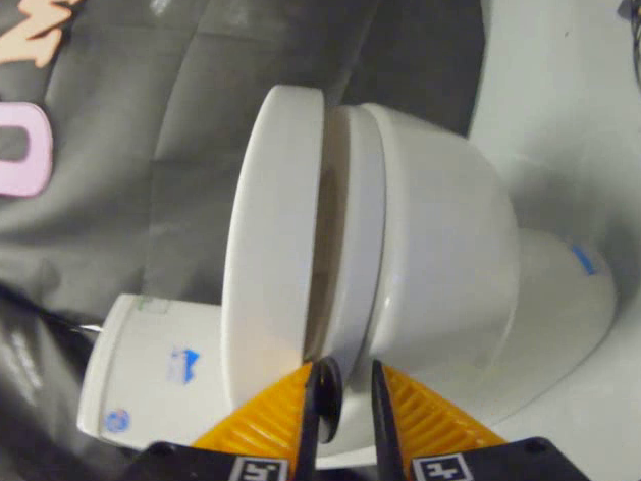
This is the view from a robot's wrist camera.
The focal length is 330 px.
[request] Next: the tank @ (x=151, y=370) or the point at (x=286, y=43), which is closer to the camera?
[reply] tank @ (x=151, y=370)
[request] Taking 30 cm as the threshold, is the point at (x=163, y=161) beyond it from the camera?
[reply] Yes.
